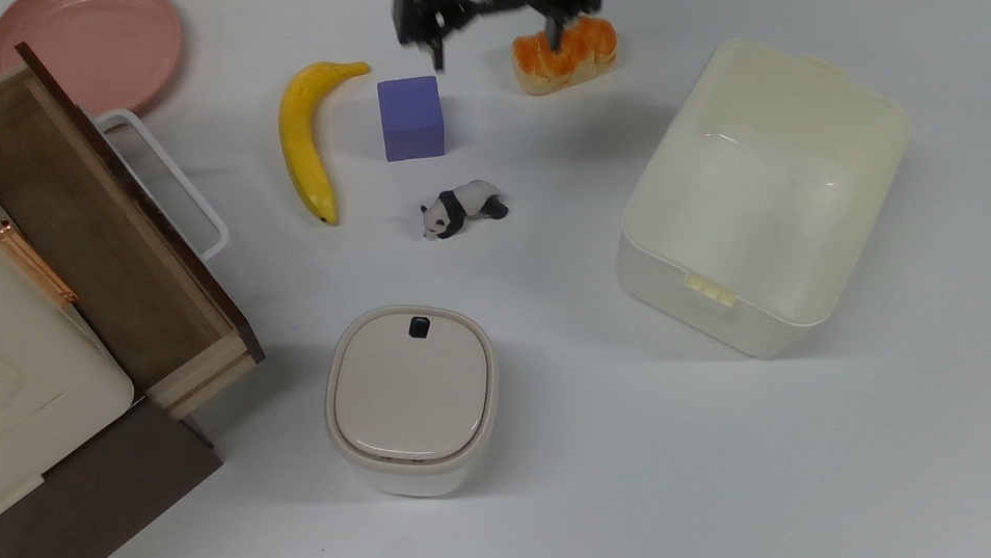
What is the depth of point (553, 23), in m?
0.700
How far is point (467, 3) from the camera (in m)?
0.638
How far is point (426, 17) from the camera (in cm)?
67.0
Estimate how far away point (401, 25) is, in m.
0.649
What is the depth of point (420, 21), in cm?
66.6
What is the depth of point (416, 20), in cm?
64.8
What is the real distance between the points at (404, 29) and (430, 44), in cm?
3.6
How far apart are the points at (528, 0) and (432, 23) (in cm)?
7.1
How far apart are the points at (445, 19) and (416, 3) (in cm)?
3.0
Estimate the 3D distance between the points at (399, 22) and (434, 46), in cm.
3.4
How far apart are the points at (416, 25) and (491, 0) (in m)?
0.058
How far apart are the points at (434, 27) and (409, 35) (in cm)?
1.9
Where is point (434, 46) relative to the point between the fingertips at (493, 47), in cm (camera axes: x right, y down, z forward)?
-4.3, 0.7, -3.8
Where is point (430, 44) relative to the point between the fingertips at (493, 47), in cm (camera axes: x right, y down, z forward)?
-4.6, 0.5, -3.6
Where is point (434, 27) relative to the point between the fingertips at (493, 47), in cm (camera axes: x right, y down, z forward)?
-4.1, -0.1, -6.1
